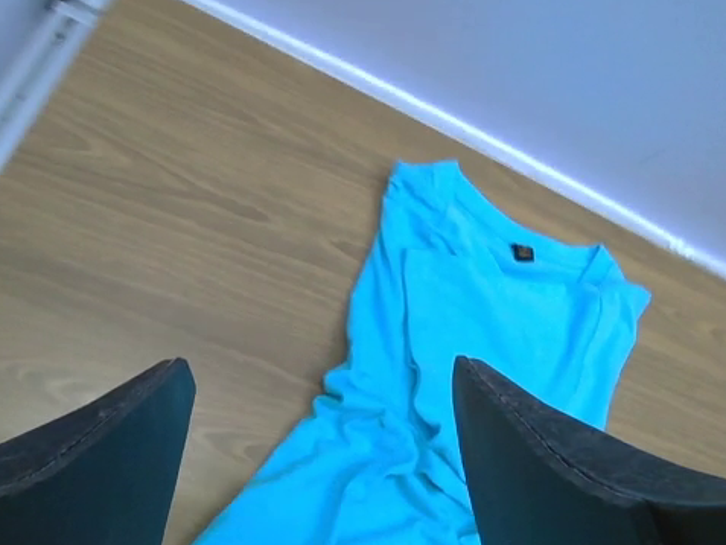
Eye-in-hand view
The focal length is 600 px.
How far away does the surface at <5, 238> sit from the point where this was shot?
14.9 inches
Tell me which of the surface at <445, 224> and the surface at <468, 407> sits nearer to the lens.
the surface at <468, 407>
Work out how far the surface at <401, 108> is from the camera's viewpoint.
20.9 inches
